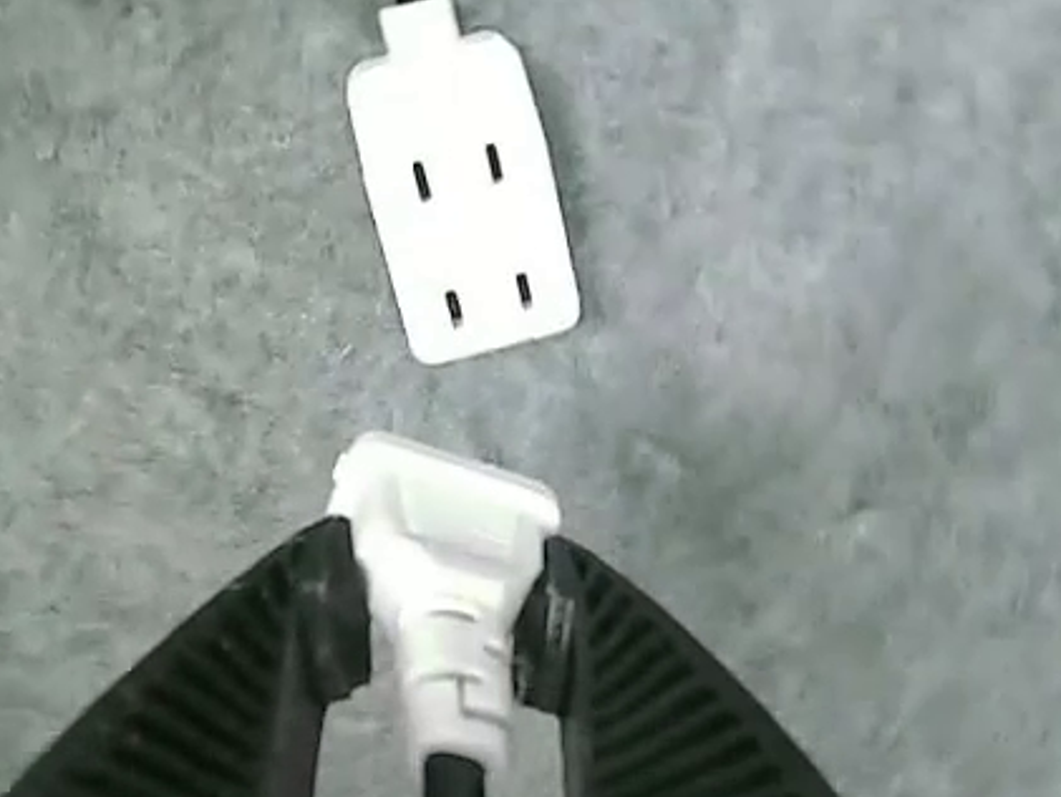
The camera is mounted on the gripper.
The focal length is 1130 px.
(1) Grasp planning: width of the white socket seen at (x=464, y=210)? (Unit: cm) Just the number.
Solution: 3.1
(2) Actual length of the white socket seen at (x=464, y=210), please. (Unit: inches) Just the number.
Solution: 2.3
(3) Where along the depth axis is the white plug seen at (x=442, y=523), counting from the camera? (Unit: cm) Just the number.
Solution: 12.9
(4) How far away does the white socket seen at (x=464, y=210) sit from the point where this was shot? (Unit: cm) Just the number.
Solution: 18.7
